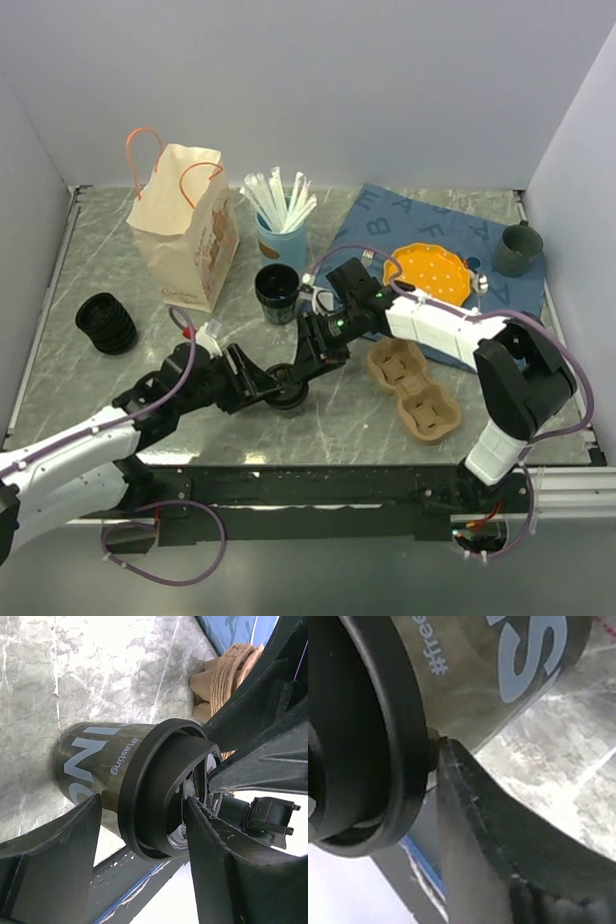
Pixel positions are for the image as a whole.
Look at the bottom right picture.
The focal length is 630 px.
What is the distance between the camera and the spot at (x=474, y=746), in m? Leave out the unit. 0.170
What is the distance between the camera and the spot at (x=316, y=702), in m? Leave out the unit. 0.130
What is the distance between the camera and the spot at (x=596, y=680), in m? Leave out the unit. 0.214
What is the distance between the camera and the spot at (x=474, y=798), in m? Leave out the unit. 0.106
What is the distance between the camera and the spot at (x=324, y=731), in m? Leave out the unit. 0.131
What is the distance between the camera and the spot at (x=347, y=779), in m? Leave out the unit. 0.139
